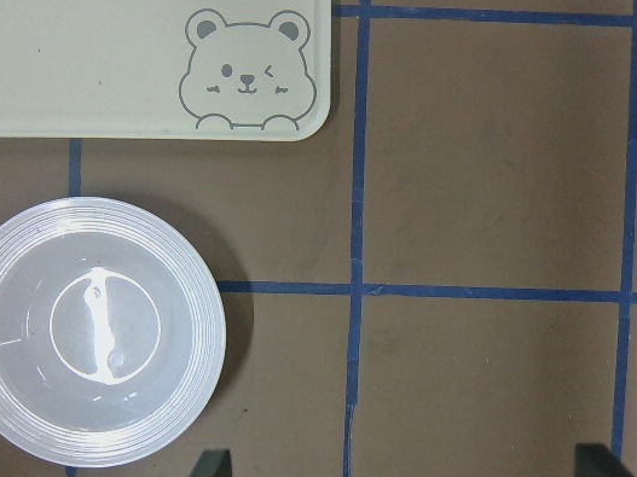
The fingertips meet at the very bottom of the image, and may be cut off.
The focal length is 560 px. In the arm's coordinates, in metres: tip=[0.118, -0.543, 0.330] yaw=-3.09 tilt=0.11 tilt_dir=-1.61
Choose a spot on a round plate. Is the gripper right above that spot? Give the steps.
Round plate: at (98, 326)
Going straight down, the gripper lands at: (370, 327)
Gap right in the picture ≈ -0.235 m
Gap up in the picture ≈ 0.006 m
Picture right, in the arm's axes = (cos(yaw), sin(yaw)) = (cos(-3.09), sin(-3.09)) = (-0.999, -0.052)
Picture up, in the arm's axes = (-sin(yaw), cos(yaw)) = (0.052, -0.999)
Move = gap right × picture right + gap up × picture up = -0.235 × (-0.999, -0.052) + 0.006 × (0.052, -0.999) = (0.235, 0.006) m
Target = tip + move = (0.118, -0.543) + (0.235, 0.006) = (0.353, -0.537) m
Distance to move = √(0.235² + 0.006²) = 0.235 m
Lined up (within 0.02 m)? 0.235 ≥ 0.02, so no
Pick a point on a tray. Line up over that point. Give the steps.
Tray: at (139, 52)
Going straight down, the gripper lands at: (370, 327)
Gap right in the picture ≈ -0.192 m
Gap up in the picture ≈ 0.239 m
Picture right, in the arm's axes = (cos(yaw), sin(yaw)) = (cos(-3.09), sin(-3.09)) = (-0.999, -0.052)
Picture up, in the arm's axes = (-sin(yaw), cos(yaw)) = (0.052, -0.999)
Move = gap right × picture right + gap up × picture up = -0.192 × (-0.999, -0.052) + 0.239 × (0.052, -0.999) = (0.204, -0.229) m
Target = tip + move = (0.118, -0.543) + (0.204, -0.229) = (0.322, -0.772) m
Distance to move = √(0.204² + (-0.229)²) = 0.307 m
Lined up before moving (within 0.02 m)? 0.307 ≥ 0.02, so no
